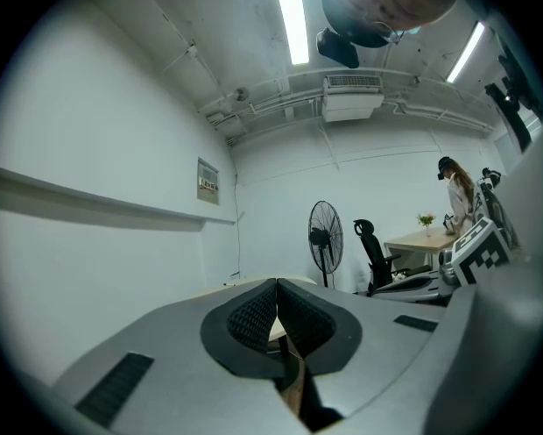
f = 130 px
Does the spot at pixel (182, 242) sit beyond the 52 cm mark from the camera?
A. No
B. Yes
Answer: B. Yes
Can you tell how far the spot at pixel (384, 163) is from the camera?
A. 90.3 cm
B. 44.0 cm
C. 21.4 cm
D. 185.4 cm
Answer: D. 185.4 cm
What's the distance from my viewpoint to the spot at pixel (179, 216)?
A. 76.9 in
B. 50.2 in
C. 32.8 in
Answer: B. 50.2 in
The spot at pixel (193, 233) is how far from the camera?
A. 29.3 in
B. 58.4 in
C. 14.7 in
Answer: B. 58.4 in
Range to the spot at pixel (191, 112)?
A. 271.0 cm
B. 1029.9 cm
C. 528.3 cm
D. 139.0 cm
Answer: D. 139.0 cm
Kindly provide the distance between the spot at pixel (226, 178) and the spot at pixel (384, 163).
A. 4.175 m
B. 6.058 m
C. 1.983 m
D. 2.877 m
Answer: D. 2.877 m
